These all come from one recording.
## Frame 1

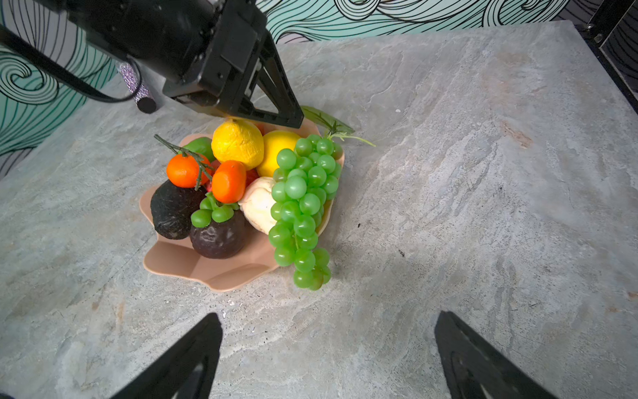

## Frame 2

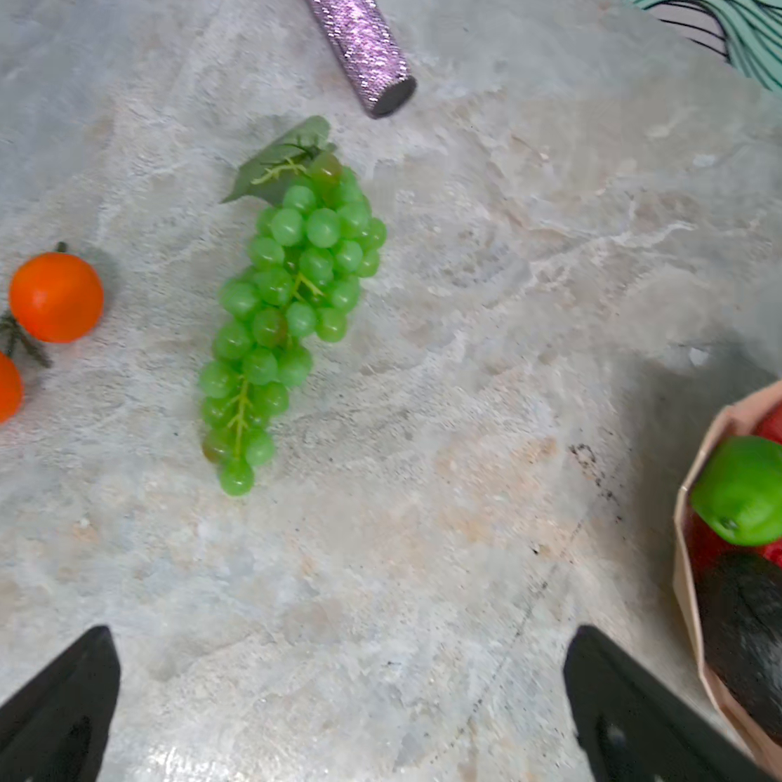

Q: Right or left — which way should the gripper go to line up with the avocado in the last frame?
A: right
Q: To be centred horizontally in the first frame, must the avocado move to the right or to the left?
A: right
